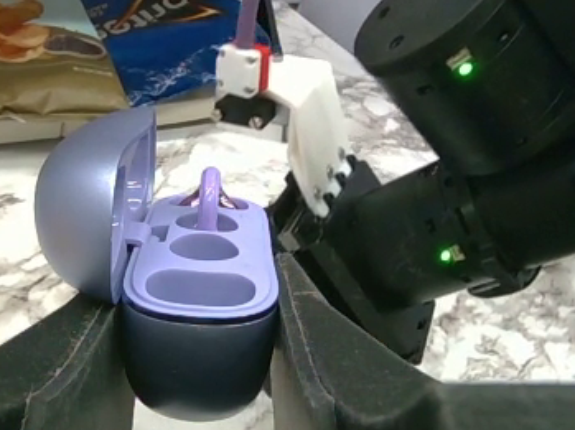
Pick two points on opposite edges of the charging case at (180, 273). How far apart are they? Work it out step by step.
Actual span ≈ 5.6 cm
Opposite edges: (83, 125), (259, 392)
Apparent span = √((259 − 83)² + (392 − 125)²) = 320 px
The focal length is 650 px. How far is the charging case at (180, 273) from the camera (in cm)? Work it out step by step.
Depth = focal length × actual span / apparent span = 650 × 5.6 / 320 = 11.4 cm
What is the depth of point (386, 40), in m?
0.219
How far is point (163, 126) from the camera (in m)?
0.594
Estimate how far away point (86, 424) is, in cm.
9.1
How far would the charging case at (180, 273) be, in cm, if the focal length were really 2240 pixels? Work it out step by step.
Depth = focal length × actual span / apparent span = 2240 × 5.6 / 320 = 39.2 cm
